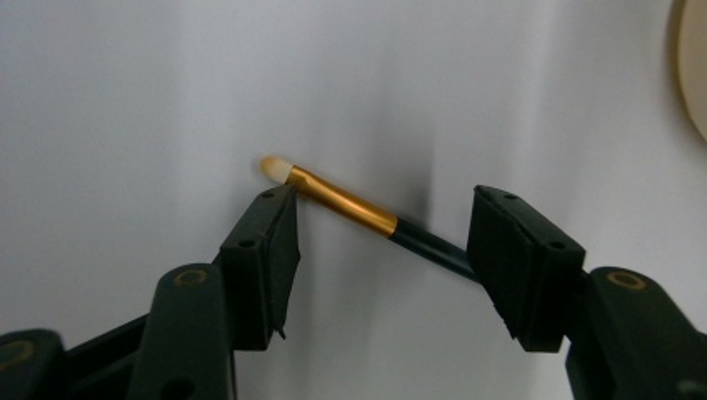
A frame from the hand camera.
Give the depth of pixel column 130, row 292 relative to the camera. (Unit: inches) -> It's about 4.3 inches away.
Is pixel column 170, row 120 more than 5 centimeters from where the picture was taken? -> Yep.
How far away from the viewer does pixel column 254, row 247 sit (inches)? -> Roughly 2.6 inches from the viewpoint.
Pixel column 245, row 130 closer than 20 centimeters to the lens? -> Yep.
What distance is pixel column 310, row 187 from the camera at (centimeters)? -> The depth is 10.7 centimeters.
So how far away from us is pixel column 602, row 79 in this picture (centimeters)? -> 12.2 centimeters.
